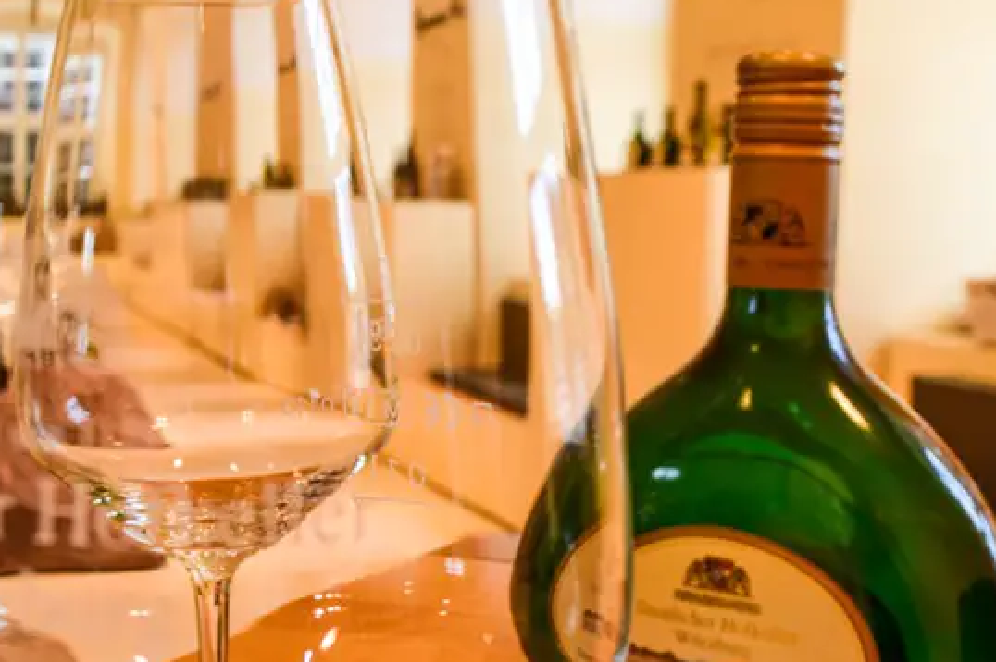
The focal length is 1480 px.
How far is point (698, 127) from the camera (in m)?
3.725
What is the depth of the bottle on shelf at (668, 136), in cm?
370.3
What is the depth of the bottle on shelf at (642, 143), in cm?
391.2
